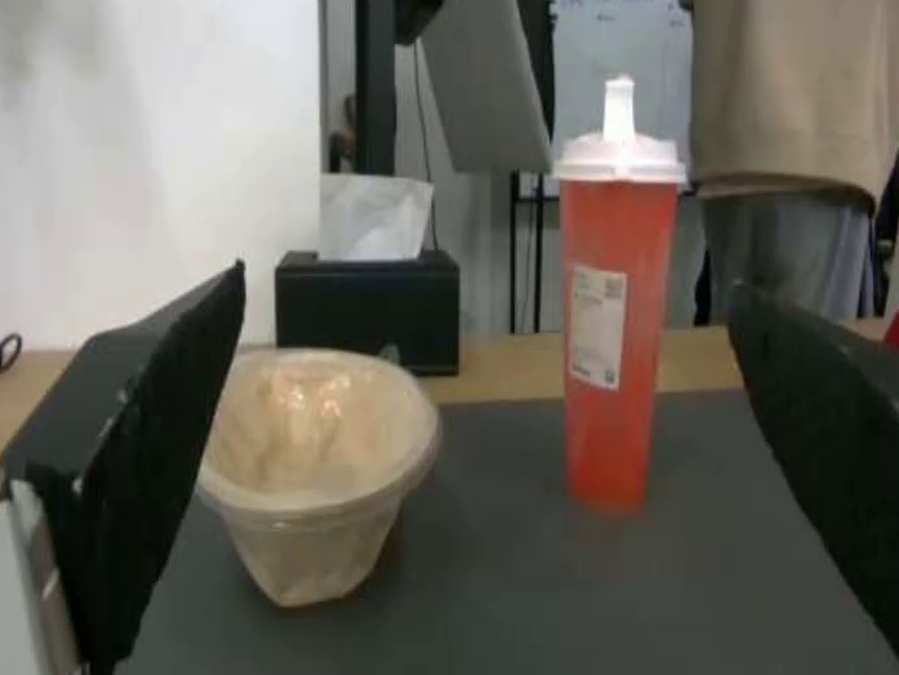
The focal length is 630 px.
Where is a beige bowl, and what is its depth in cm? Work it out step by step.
Position in the image: (323, 435)
Edges: (271, 597), (352, 354)
Apparent size = √((352 - 271)² + (597 - 354)²) = 256 px
Real size ≈ 16.8 cm
Depth = focal length · real size / apparent size = 630 · 16.8 / 256 = 41.3 cm
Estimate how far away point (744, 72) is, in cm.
112.3
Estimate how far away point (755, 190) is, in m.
1.16
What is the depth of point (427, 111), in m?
2.81
